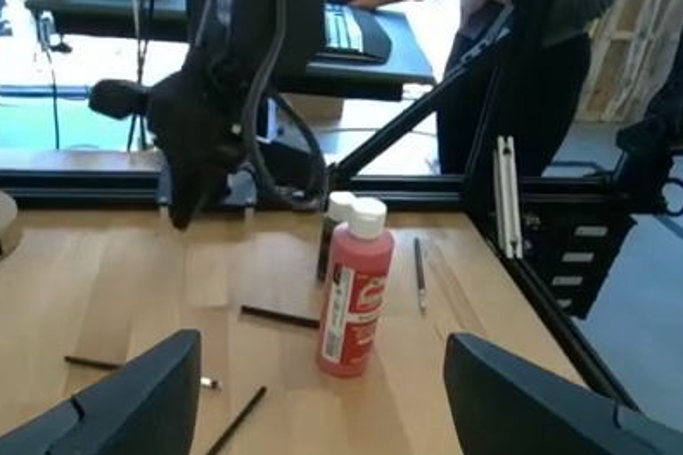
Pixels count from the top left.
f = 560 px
**Question:** From the jaws, how far left or right is the red bottle at (362, 246)? Answer in inches. Round it. Use a full sentence.
**Answer:** Lining my fingers up with the red bottle at (362, 246) takes a sideways move of 2 in right.

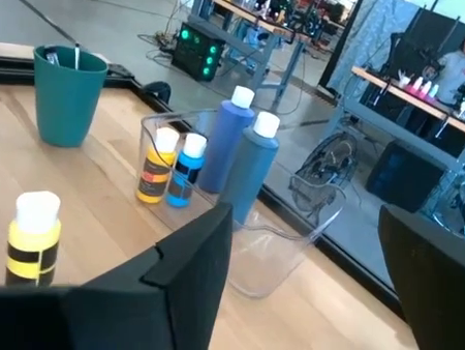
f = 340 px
**Question:** From the jaws, how far left or right is the yellow paint bottle at (35, 227)? Answer in inches. Round it. Use a full sentence.
**Answer:** Lining my fingers up with the yellow paint bottle at (35, 227) takes a sideways move of 8 in left.

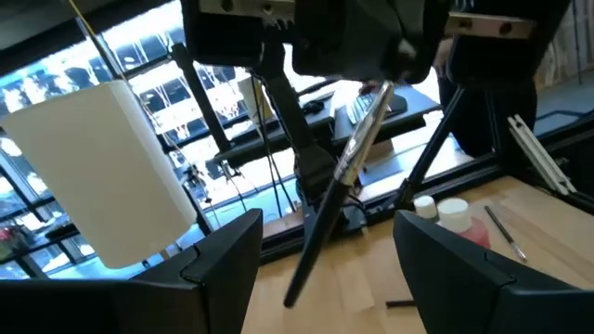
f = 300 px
**Question:** From the jaws, how far left or right is the red bottle at (462, 224)? Answer in inches. Round it. Use a full sentence.
**Answer:** Lining my fingers up with the red bottle at (462, 224) takes a sideways move of 6 in right.

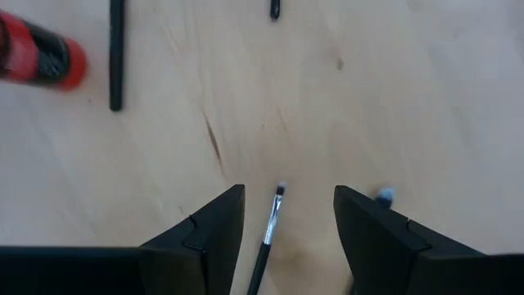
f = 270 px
**Question:** From the jaws, how far left or right is the red-and-black paint bottle at (42, 57)? Answer in inches. Round it. Use a full sentence.
**Answer:** Lining my fingers up with the red-and-black paint bottle at (42, 57) takes a sideways move of 5 in left.

